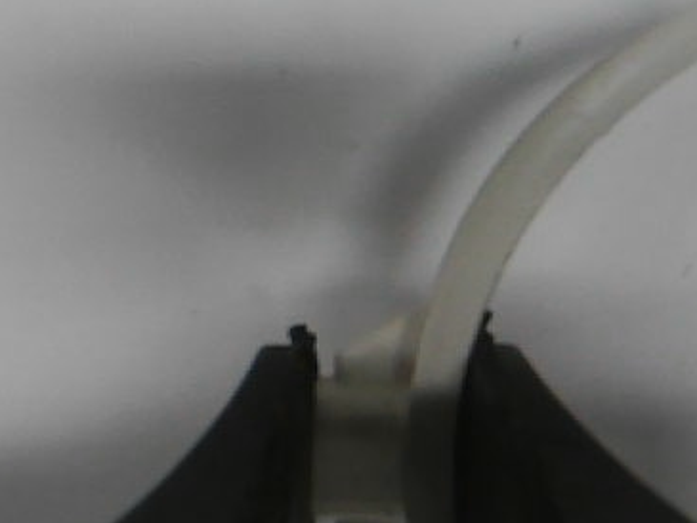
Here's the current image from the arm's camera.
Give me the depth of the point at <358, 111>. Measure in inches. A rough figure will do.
roughly 6 inches
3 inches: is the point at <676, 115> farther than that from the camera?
yes
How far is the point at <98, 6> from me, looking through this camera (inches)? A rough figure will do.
roughly 6 inches
